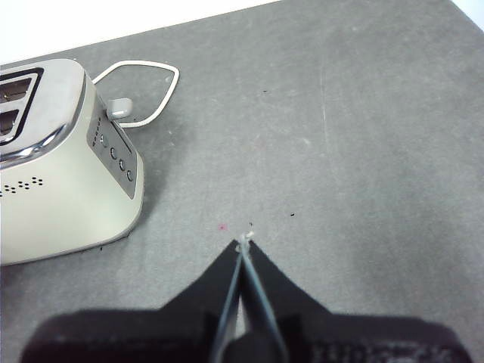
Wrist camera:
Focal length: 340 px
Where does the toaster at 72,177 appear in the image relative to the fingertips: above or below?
Above.
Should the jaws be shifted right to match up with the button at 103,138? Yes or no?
No.
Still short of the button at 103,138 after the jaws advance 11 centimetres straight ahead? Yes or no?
Yes.
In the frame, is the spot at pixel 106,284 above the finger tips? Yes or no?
No.
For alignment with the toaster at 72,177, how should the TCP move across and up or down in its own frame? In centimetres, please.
Left by 17.0 centimetres, then down by 4.6 centimetres.
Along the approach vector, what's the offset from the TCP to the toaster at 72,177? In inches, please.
Around 7.8 inches.
